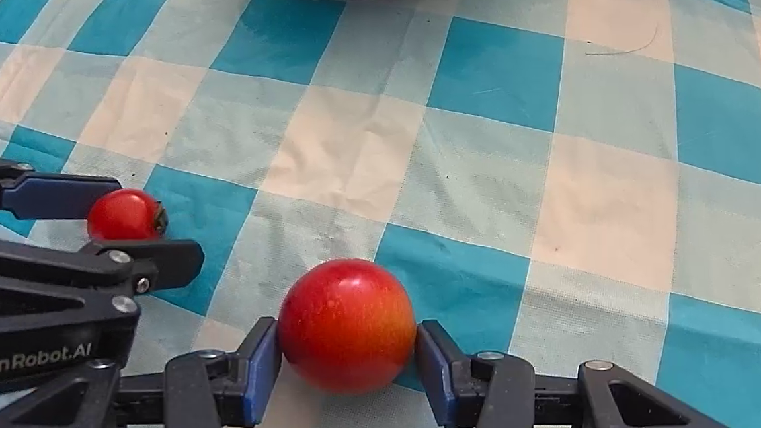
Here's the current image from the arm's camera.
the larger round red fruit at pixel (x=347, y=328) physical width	3.6cm
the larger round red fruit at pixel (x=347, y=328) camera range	12.2cm
